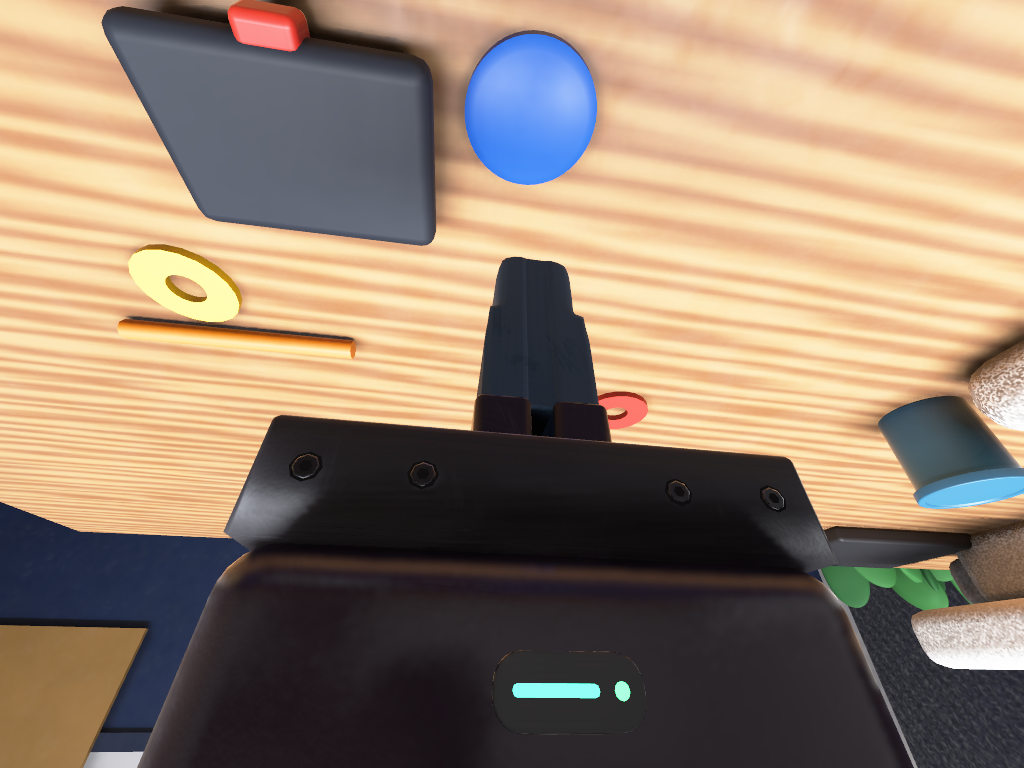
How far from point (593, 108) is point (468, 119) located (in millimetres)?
62

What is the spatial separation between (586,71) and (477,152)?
63 mm

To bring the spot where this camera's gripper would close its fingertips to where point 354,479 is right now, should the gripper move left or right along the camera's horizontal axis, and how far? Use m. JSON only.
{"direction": "left", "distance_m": 0.028}

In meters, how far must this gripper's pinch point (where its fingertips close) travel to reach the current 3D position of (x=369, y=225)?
0.139

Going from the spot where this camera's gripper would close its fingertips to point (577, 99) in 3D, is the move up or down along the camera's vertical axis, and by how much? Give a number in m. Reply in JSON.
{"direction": "up", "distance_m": 0.111}

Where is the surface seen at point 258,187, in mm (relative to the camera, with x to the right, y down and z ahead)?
(-131, -101, 204)

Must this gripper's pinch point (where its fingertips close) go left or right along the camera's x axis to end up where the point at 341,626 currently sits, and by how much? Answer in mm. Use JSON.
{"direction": "left", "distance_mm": 25}

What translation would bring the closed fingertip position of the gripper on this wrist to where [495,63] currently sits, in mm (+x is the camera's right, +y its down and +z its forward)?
(-11, -120, 49)

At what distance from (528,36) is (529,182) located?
6.3 centimetres

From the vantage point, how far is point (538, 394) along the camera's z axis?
0.085 metres

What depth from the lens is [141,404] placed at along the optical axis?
1.411 feet

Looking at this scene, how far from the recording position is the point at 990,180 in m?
0.226

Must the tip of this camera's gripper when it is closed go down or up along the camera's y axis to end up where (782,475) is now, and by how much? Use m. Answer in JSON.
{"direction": "down", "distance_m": 0.042}

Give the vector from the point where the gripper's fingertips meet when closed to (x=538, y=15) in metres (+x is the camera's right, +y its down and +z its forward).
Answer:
(0.008, -0.135, 0.042)

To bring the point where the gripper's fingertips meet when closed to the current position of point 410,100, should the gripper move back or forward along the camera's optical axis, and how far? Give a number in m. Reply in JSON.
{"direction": "forward", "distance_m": 0.043}

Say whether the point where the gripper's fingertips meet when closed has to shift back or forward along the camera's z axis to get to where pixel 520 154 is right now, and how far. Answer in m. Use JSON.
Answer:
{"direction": "forward", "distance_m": 0.080}

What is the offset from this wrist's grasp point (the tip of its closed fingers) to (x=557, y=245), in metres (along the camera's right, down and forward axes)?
(0.027, -0.068, 0.135)

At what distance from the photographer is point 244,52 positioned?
159 mm

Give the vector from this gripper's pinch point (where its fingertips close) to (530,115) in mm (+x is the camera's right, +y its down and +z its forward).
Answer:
(5, -107, 65)

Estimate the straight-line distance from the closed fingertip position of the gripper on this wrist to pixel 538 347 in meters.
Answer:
0.040
